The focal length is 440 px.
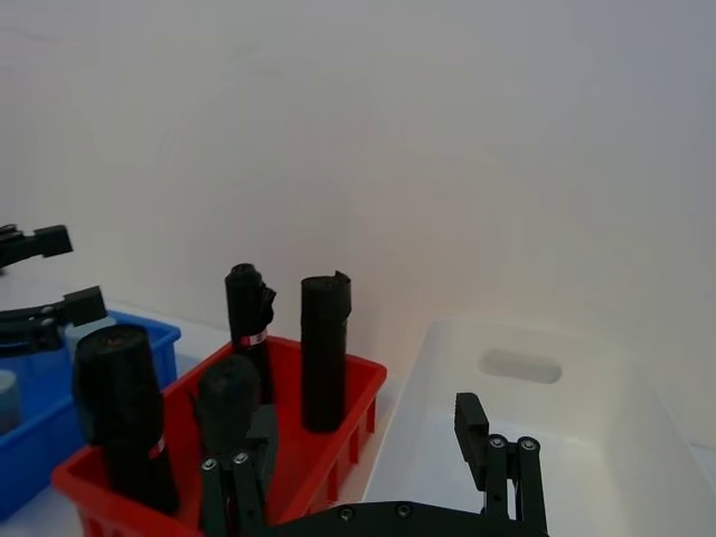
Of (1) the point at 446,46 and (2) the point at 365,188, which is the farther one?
(2) the point at 365,188

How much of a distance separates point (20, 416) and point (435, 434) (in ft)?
1.290

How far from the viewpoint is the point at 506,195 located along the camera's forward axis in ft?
1.473

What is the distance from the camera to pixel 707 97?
14.23 inches

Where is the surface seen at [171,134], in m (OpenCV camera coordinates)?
(-0.243, -0.178, 0.580)

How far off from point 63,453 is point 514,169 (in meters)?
0.499

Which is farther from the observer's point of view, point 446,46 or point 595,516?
point 446,46

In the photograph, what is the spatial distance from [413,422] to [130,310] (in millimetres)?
516

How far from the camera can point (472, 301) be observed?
501 millimetres

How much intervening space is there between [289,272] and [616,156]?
1.274 ft

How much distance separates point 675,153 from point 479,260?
0.198m

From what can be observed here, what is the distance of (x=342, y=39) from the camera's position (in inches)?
18.04

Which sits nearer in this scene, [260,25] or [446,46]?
[446,46]

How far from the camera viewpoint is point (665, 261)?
0.414m

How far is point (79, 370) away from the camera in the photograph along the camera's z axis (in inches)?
11.38

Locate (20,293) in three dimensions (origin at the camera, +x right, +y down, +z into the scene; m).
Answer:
(-0.567, 0.042, 0.740)

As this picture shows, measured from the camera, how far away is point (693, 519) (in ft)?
0.910

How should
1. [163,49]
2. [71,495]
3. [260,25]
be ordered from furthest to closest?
1. [163,49]
2. [260,25]
3. [71,495]

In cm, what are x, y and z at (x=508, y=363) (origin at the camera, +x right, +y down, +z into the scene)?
(16.1, 9.9, 46.3)

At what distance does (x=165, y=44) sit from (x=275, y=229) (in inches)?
10.45

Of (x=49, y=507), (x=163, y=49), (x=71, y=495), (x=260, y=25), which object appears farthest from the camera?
(x=163, y=49)

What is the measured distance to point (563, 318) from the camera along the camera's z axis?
46.9cm

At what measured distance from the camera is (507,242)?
1.525 feet
